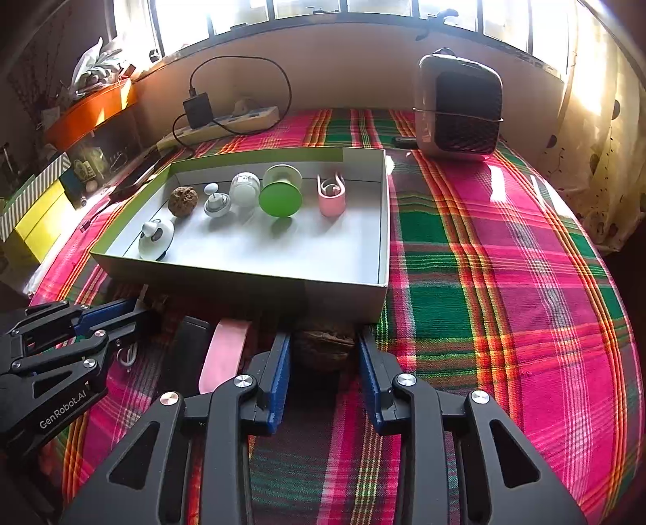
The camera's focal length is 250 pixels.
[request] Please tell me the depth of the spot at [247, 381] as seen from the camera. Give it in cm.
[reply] ~7.8 centimetres.
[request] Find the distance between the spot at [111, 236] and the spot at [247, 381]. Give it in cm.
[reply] ~20.7 centimetres.
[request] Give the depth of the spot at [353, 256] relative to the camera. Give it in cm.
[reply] ~16.4 centimetres.
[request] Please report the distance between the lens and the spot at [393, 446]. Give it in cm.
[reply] ~9.1 centimetres.
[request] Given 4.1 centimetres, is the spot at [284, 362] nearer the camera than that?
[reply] No.
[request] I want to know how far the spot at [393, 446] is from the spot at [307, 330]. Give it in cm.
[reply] ~7.0 centimetres.
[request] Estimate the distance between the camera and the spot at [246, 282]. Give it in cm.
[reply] ~12.2 centimetres.
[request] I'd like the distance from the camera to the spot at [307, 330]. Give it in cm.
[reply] ~11.0 centimetres.
